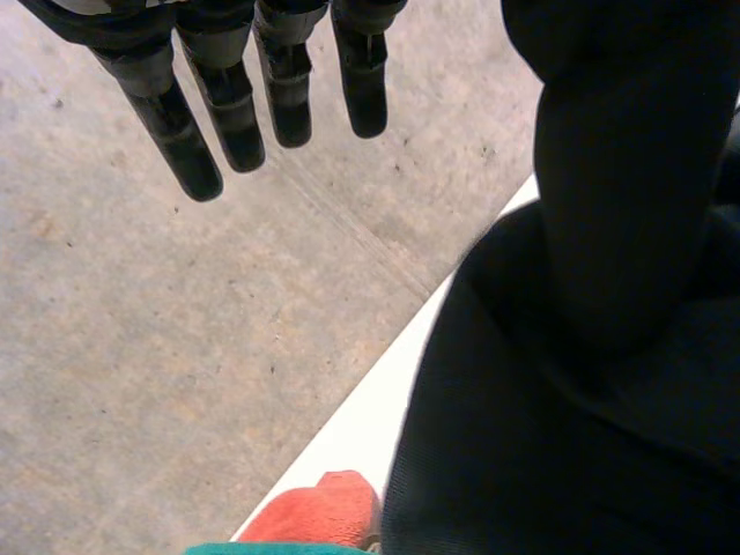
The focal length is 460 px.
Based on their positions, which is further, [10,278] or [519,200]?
[519,200]

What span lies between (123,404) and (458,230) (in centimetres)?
48.2

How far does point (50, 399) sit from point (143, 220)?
23.2 cm

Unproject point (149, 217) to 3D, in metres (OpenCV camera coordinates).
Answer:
(-0.265, -0.076, 0.541)

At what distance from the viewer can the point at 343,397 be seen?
0.601 meters

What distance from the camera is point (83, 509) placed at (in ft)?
1.727

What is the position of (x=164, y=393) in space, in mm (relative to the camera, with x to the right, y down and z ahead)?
(-250, 136, 547)

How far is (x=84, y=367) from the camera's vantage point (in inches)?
20.66

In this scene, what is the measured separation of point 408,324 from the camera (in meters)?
0.616

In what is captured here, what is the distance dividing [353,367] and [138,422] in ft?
0.882

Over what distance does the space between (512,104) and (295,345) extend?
1.519ft

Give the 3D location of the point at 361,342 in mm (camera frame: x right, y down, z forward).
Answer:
(-13, 82, 607)

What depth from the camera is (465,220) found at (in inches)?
25.32

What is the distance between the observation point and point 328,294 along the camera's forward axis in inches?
23.45

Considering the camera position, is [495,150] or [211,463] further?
[495,150]

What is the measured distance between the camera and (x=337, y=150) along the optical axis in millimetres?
597

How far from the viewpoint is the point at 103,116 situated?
20.75 inches

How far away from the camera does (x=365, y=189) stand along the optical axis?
1.991 ft

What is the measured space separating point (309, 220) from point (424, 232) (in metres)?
0.160

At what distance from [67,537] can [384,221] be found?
537mm
